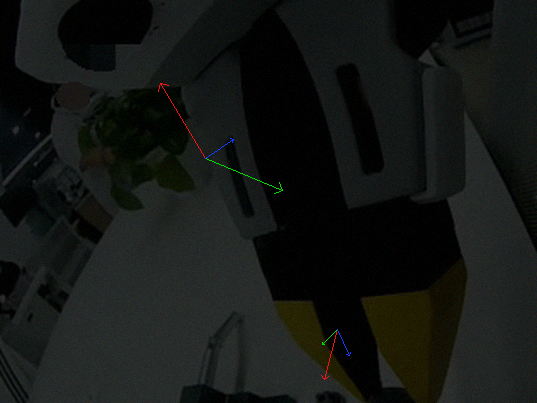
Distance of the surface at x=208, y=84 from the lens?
About 0.115 metres
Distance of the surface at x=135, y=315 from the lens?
About 0.526 metres
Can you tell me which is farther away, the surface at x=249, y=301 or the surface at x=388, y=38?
The surface at x=249, y=301
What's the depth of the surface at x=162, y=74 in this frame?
About 0.101 metres
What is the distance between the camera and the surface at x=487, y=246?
About 0.213 metres
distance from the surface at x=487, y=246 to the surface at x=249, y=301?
About 0.228 metres
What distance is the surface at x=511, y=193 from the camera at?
About 0.253 metres
